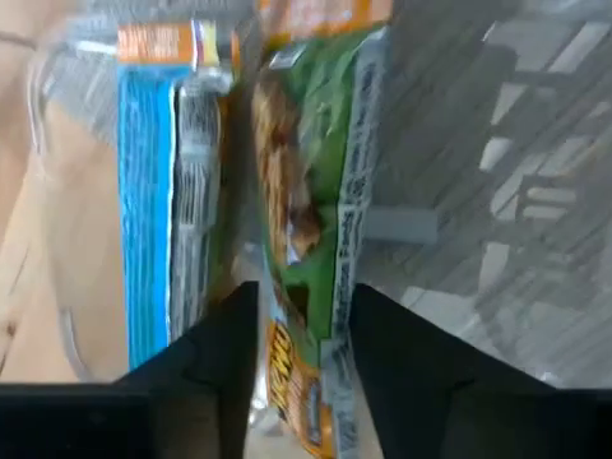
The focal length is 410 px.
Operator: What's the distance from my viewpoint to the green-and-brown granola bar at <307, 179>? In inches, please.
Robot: 3.6 inches
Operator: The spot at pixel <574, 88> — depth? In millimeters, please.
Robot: 113 millimeters
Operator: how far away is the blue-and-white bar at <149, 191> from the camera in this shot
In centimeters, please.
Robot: 11.5 centimeters
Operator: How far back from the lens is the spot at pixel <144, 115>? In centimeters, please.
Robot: 11.1 centimeters
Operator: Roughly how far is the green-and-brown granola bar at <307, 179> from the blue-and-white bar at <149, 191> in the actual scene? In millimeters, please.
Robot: 51 millimeters
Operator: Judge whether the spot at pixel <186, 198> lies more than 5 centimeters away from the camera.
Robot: yes
